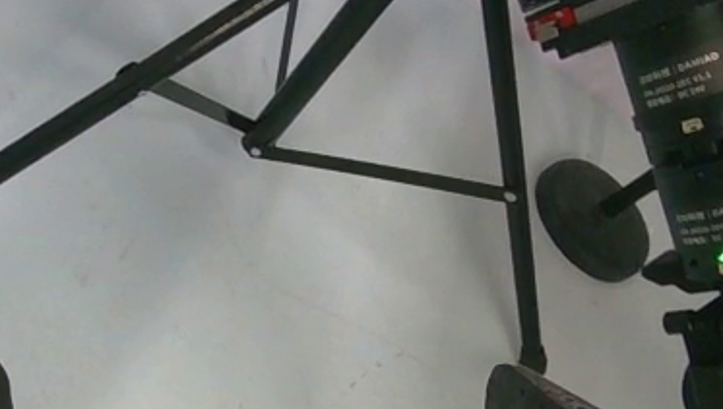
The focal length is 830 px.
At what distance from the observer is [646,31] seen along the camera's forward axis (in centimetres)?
35.2

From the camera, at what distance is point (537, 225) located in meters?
0.690

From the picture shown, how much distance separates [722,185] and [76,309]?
1.006ft

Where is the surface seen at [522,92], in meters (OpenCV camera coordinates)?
(0.140, -0.098, 0.782)

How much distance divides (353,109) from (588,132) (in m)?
0.269

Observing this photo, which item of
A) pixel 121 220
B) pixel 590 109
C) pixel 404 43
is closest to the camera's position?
pixel 121 220

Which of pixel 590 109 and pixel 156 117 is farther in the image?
pixel 590 109

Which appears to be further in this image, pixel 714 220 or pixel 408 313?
pixel 408 313

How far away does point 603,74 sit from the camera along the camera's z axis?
0.837m

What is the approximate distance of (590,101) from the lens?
839 mm

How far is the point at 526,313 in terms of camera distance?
55.3 cm

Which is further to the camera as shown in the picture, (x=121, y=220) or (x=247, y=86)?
(x=247, y=86)

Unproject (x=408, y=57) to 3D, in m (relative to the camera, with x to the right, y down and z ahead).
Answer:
(0.035, -0.120, 0.713)

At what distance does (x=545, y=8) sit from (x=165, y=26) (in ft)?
0.979

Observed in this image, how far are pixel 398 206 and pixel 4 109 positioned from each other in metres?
0.278

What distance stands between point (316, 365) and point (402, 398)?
0.062 m

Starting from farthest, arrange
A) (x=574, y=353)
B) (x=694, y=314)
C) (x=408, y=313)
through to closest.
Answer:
(x=574, y=353)
(x=408, y=313)
(x=694, y=314)

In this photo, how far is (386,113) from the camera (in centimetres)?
65.9

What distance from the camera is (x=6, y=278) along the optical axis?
41.1cm

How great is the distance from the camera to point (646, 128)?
0.366 m

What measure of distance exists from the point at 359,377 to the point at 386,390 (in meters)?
0.020

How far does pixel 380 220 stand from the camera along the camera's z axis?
592mm

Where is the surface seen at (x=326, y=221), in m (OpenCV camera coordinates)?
(-0.025, 0.012, 0.560)
